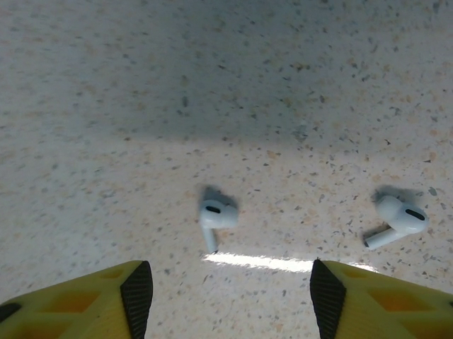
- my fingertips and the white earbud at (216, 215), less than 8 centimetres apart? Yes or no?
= Yes.
